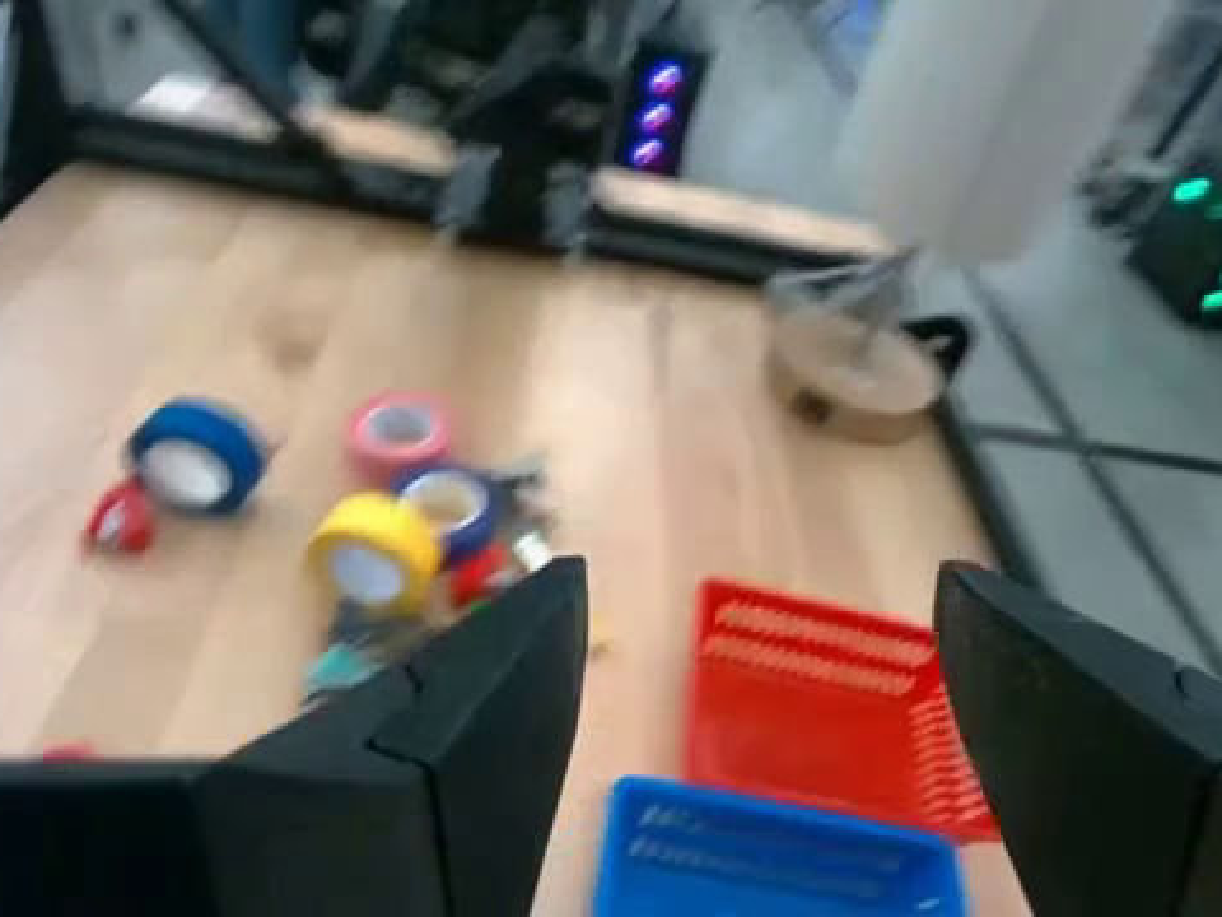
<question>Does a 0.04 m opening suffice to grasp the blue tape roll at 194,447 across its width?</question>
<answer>No.</answer>
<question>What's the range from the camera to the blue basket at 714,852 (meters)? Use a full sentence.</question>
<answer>From the viewpoint of this photo, the blue basket at 714,852 is 0.367 m away.</answer>
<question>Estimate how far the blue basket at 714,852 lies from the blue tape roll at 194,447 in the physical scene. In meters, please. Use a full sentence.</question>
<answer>As the crow flies, the blue tape roll at 194,447 to the blue basket at 714,852 is 0.320 m.</answer>
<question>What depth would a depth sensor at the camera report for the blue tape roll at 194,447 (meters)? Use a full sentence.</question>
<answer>Looking through the camera, the blue tape roll at 194,447 is about 0.411 m away.</answer>
